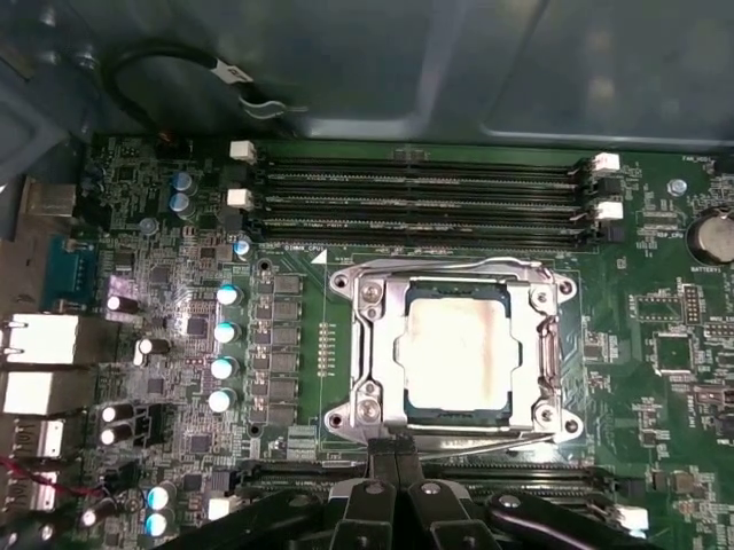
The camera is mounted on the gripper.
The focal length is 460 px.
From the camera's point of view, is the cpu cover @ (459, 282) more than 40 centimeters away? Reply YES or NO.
NO
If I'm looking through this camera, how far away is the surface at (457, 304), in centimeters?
About 18.0 centimeters
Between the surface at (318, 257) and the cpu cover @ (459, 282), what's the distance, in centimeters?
About 5.9 centimeters
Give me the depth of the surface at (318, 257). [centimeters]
About 19.0 centimeters
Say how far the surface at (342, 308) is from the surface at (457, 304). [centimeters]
About 4.6 centimeters
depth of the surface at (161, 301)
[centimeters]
About 18.6 centimeters
